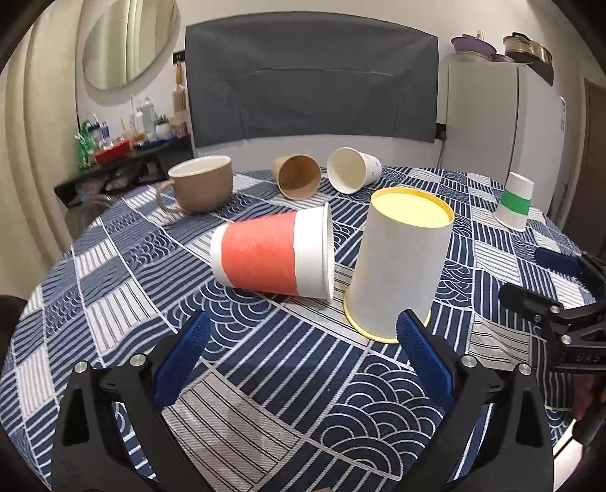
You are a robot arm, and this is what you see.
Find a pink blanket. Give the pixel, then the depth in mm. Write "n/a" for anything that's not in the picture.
n/a
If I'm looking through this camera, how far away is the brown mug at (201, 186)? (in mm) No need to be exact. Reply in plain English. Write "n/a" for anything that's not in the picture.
About 287 mm from the camera.
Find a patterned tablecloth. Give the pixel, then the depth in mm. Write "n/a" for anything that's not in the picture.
(265, 379), 130 mm
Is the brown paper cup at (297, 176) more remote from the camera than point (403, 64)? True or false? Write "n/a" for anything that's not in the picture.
false
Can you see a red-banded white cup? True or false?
true
